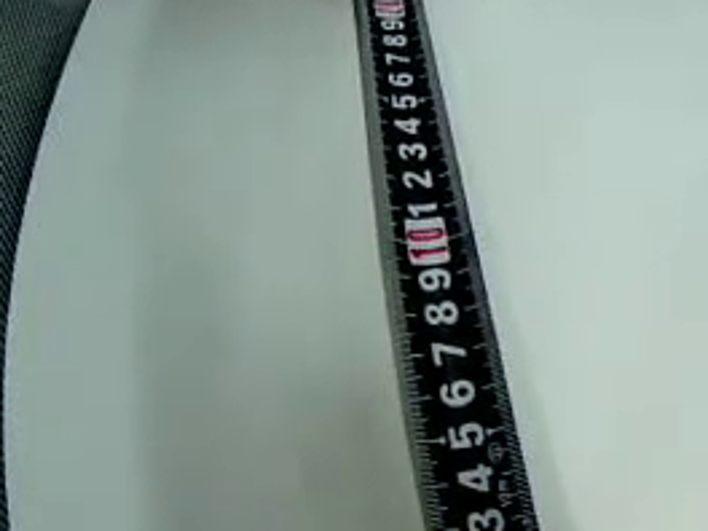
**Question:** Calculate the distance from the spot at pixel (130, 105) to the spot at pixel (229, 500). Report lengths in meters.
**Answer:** about 0.171 meters

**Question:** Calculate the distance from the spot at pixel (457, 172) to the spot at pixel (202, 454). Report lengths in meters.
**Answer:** about 0.107 meters

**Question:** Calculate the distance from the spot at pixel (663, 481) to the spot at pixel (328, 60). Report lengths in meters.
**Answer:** about 0.176 meters

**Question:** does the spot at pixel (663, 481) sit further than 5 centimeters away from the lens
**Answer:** yes

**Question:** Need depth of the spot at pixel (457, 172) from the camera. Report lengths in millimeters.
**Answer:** about 154 millimeters

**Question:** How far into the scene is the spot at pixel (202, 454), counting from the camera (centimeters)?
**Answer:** about 15.5 centimeters

